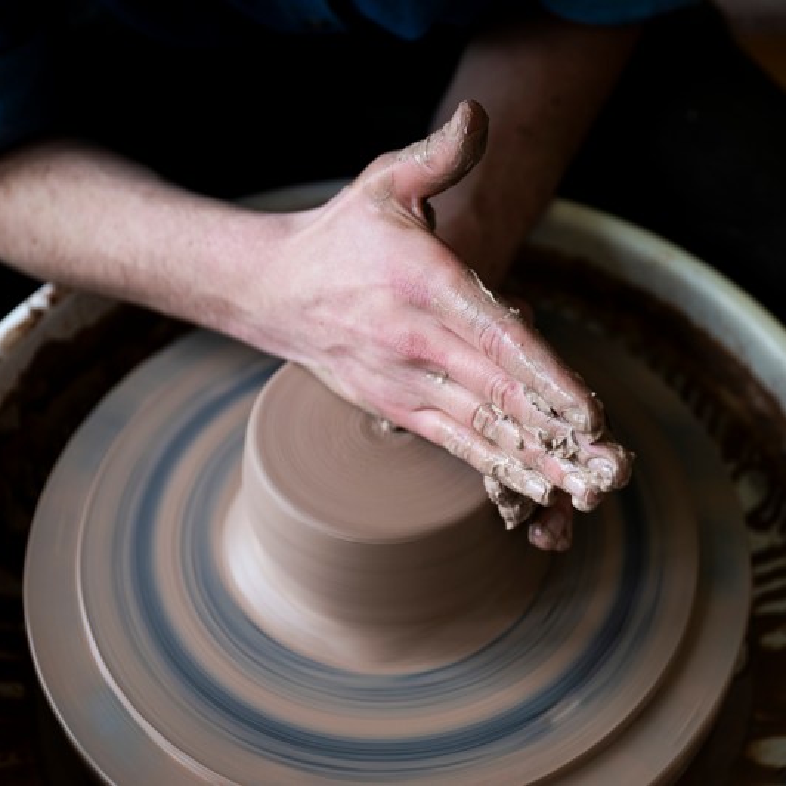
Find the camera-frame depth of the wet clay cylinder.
0.824 meters

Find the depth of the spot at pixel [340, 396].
0.875 meters

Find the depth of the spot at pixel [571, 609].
0.889 meters

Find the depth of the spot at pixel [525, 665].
0.868 meters

